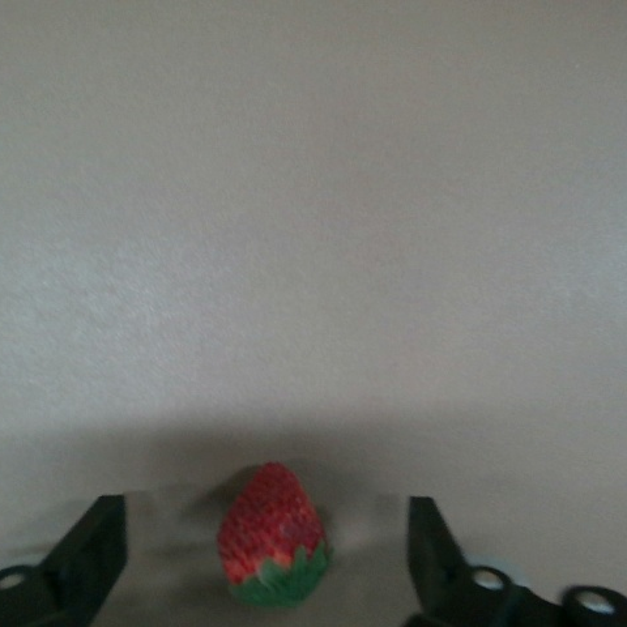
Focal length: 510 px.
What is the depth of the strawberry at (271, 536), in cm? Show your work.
True size ≈ 2.9 cm
Opposite edges: (220, 553), (320, 522)
Size in the image = √((320 − 220)² + (553 − 522)²) = 105 px
Distance from the camera = focal length × true size ÷ size in the image = 510 × 2.9 ÷ 105 = 14.1 cm
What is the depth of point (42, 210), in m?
0.161
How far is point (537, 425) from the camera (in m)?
0.182
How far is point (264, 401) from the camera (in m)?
0.165
